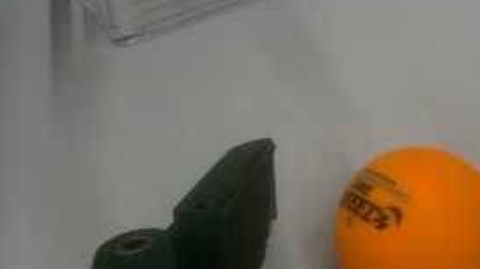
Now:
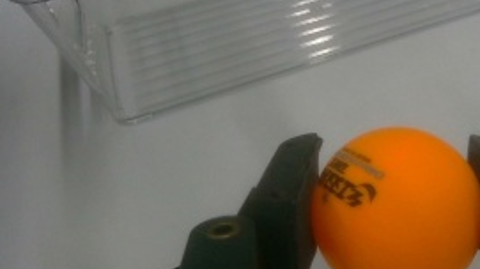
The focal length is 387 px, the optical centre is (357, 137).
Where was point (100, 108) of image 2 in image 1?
[93, 29]
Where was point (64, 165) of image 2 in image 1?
[54, 89]
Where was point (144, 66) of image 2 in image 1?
out of view
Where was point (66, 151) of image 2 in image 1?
[56, 74]
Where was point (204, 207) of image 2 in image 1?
[211, 130]
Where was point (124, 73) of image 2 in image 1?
out of view
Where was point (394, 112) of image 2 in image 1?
[434, 20]
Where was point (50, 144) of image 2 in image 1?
[39, 68]
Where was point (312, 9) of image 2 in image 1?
out of view
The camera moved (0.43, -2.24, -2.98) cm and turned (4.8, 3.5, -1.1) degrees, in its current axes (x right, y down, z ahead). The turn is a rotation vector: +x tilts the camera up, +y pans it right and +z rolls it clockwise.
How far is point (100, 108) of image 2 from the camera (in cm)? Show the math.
Match in image 1: (93, 29)
Lens distortion: small
Corrected for the turn = (93, 29) rotated by (-4.8, -3.5, 1.1) degrees = (65, 54)
Parallax in y = 54 - 108 = -54 px
Pixels from centre = 54 - 137 = -83 px
Depth = (focal length * move down - pixels from centre * move ahead) / parallax = (387 * (-2.24) - (-83) * (-2.98)) / (-54) = (-866.88 - 247.34) / (-54) = -1114.22 / (-54) = 20.6 cm
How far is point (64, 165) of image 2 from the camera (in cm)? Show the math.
Match in image 1: (54, 89)
Lens distortion: small
Corrected for the turn = (54, 89) rotated by (-4.8, -3.5, 1.1) degrees = (17, 114)
Parallax in y = 114 - 165 = -51 px
Pixels from centre = 114 - 137 = -23 px
Depth = (focal length * move down - pixels from centre * move ahead) / parallax = (387 * (-2.24) - (-23) * (-2.98)) / (-51) = (-866.88 - 68.54) / (-51) = -935.42 / (-51) = 18.3 cm
